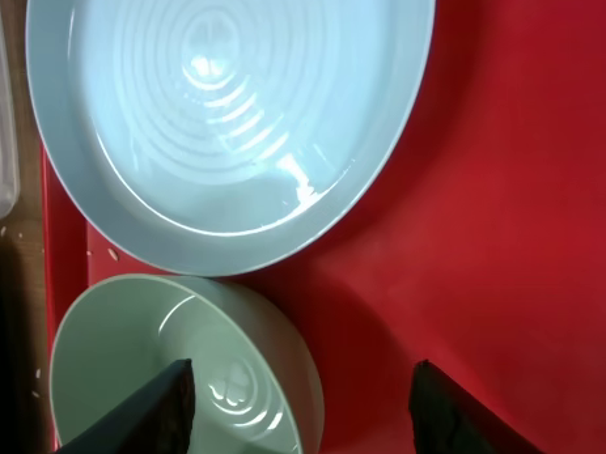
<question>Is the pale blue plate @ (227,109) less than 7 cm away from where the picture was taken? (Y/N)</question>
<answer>N</answer>
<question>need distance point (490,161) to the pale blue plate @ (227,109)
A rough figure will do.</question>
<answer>approx. 10 cm</answer>
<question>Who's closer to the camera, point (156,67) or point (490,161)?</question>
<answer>point (490,161)</answer>
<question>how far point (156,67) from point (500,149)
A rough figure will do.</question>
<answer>approx. 15 cm</answer>
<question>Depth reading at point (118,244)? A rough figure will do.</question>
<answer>approx. 19 cm</answer>
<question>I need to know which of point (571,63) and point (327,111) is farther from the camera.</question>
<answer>point (327,111)</answer>
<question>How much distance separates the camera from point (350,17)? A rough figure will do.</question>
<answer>approx. 15 cm</answer>
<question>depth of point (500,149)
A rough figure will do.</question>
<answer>approx. 14 cm</answer>
